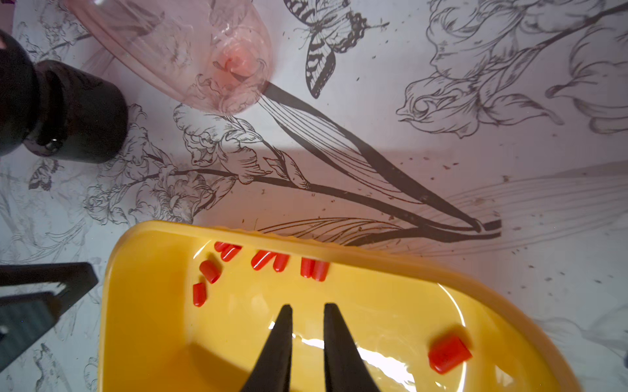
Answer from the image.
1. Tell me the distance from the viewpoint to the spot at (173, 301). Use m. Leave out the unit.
0.192
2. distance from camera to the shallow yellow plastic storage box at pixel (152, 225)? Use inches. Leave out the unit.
5.4
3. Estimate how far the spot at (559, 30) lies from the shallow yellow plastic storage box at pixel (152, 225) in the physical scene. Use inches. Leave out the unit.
10.2
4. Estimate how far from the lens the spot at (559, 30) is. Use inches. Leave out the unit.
4.8
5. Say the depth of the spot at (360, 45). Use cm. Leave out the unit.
16.0
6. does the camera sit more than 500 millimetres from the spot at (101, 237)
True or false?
false
